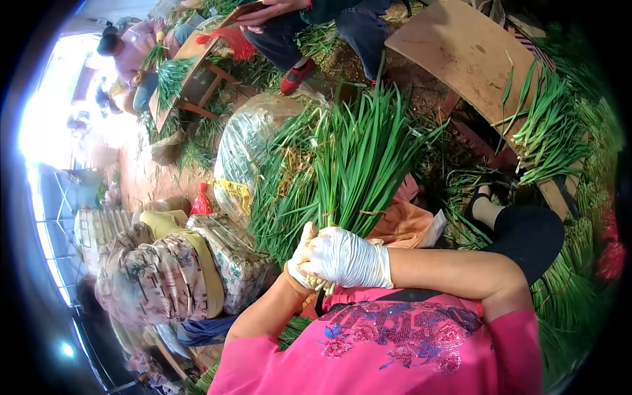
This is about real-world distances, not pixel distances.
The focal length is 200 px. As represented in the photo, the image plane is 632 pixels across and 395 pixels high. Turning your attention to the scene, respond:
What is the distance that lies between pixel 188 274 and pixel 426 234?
0.794m

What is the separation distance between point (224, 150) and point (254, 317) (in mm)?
721

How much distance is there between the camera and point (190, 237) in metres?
0.701

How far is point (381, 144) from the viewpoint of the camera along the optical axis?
0.387 metres

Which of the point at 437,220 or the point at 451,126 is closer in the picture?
the point at 437,220

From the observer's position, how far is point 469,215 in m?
0.619

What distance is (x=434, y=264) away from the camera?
24.0 centimetres

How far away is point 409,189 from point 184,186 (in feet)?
4.874

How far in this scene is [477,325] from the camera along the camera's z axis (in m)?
0.152

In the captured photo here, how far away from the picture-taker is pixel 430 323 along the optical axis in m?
0.176

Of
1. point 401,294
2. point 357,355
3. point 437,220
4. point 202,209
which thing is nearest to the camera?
point 357,355

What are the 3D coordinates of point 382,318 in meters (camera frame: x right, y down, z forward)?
(0.071, 0.144, 0.203)

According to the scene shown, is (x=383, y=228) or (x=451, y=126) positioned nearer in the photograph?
(x=383, y=228)

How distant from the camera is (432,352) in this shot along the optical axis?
0.480 feet

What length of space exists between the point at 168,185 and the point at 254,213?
1176mm

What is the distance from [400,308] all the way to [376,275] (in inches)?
2.67

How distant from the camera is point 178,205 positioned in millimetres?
1116

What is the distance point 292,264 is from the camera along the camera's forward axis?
326 mm

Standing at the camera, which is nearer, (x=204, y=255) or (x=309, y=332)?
(x=309, y=332)

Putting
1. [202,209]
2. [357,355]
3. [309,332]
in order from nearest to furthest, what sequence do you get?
[357,355] → [309,332] → [202,209]

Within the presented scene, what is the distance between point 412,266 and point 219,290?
0.804 metres

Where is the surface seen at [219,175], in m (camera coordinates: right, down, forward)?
(-0.475, -0.103, 0.833)

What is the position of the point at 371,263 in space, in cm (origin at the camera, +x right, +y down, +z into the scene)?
(7.0, 9.5, 27.9)
